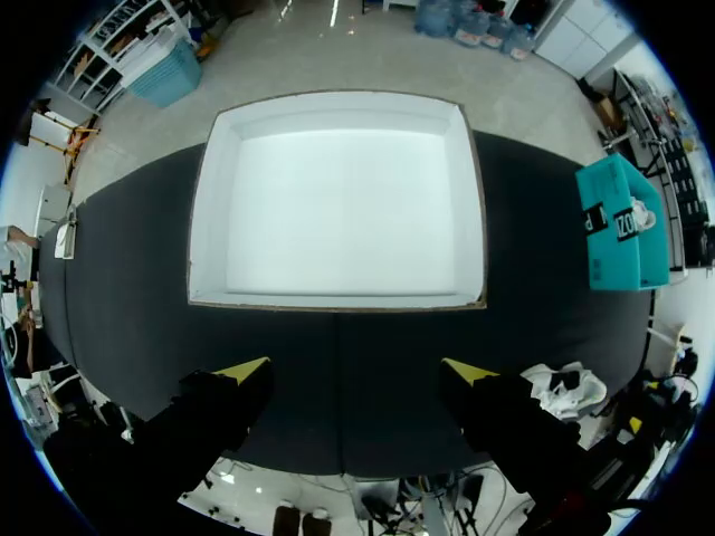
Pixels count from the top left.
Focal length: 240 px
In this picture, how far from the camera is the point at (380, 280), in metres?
approx. 0.349 metres

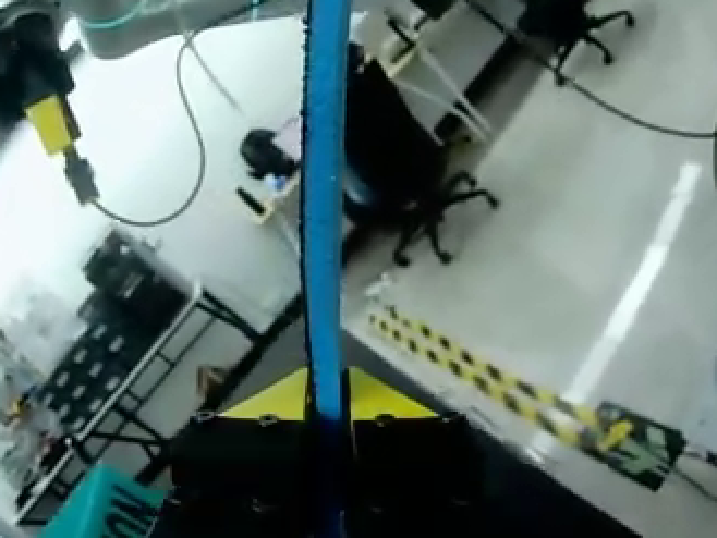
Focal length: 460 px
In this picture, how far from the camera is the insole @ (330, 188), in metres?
approx. 0.084 metres

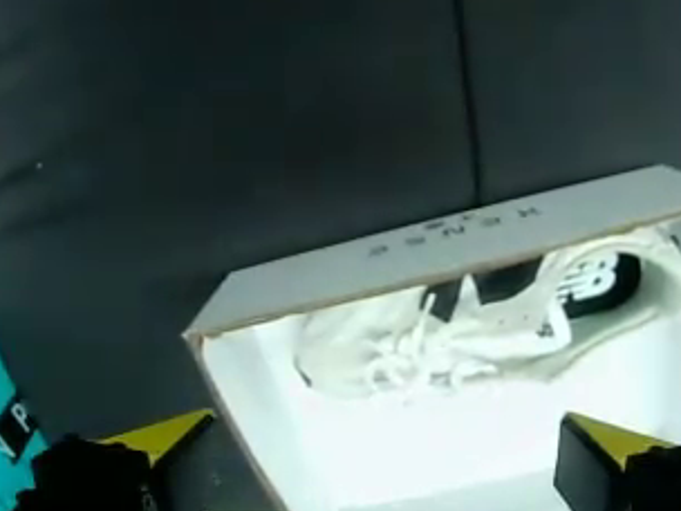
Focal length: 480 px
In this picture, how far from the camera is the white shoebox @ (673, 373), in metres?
approx. 0.353 metres

